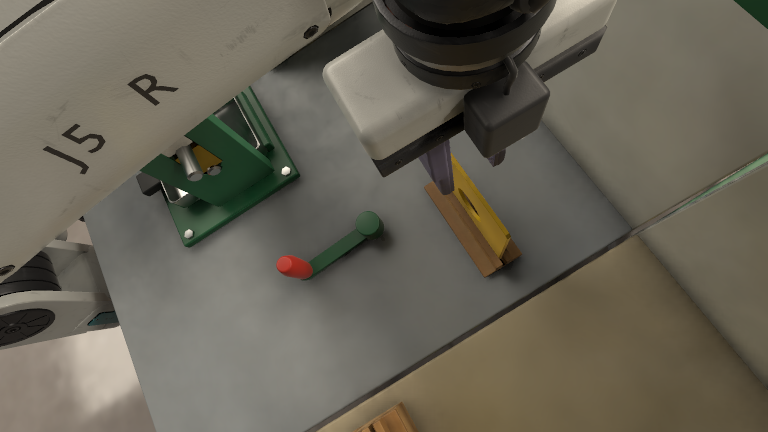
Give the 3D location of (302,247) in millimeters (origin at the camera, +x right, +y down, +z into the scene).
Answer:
(-103, 40, 526)

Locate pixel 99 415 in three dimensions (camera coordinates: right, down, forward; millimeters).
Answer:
(-932, 654, 1363)

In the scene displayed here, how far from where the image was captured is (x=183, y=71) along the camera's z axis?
0.277ft

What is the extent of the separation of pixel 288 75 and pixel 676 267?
530 millimetres

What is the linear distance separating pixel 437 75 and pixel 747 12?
178 mm

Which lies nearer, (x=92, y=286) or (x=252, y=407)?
(x=252, y=407)

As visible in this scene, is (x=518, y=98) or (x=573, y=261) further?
(x=573, y=261)

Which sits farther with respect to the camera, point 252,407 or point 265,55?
point 252,407

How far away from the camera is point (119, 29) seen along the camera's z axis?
0.07 meters

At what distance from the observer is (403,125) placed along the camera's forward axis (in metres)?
0.18

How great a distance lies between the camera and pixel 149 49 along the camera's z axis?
0.251 ft

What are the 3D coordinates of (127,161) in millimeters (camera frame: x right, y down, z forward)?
(-57, -12, 93)

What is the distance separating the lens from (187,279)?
0.55m

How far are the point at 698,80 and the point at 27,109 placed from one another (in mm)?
333

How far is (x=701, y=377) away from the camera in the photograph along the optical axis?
0.41 m

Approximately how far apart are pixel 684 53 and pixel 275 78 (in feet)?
1.61

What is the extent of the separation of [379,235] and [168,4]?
438 millimetres

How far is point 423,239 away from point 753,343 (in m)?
0.32

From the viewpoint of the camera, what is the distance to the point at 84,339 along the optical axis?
1443 millimetres

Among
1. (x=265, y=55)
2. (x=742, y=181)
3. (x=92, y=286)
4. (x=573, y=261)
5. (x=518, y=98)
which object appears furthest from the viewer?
(x=92, y=286)

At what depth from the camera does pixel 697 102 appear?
0.905ft

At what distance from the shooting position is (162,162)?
0.43 m

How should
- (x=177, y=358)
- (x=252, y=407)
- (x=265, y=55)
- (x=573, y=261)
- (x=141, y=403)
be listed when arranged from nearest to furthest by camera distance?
(x=265, y=55) → (x=573, y=261) → (x=252, y=407) → (x=177, y=358) → (x=141, y=403)
